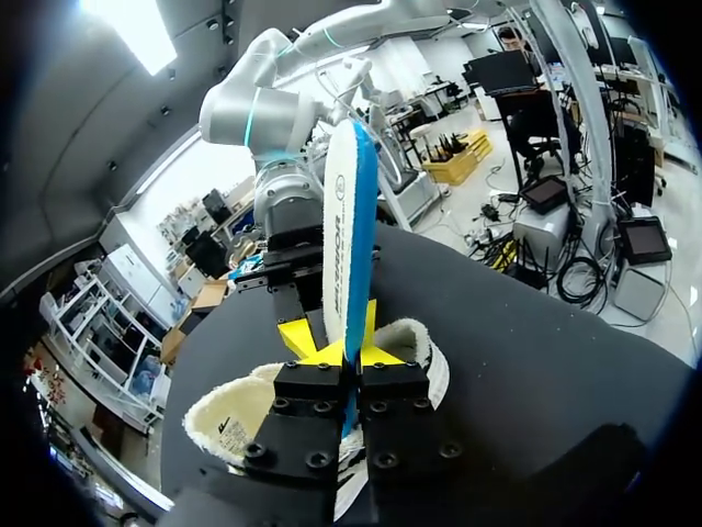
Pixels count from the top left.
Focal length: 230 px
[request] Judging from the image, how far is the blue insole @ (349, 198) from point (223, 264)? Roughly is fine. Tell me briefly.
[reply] The actual distance between the blue insole @ (349, 198) and point (223, 264) is close to 375 cm.
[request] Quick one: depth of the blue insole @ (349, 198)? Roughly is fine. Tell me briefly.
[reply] The blue insole @ (349, 198) is at a depth of 8 cm.
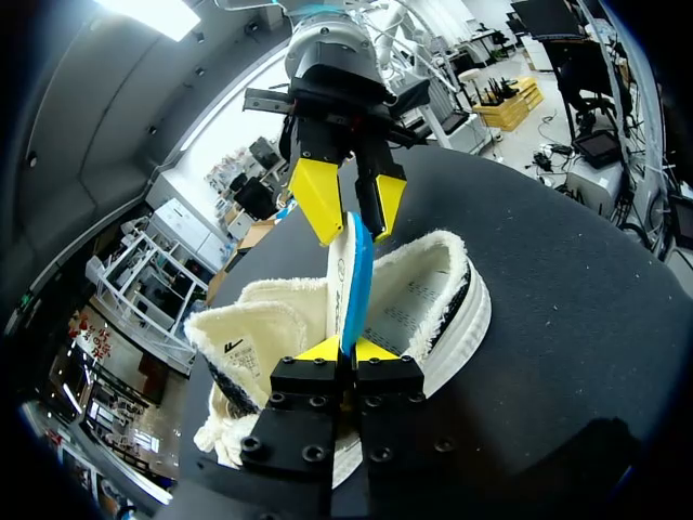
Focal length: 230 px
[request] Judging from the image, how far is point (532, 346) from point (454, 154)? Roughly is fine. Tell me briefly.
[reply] The actual distance between point (532, 346) and point (454, 154) is close to 27 cm.
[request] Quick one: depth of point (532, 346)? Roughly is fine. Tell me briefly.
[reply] Point (532, 346) is at a depth of 9 cm.
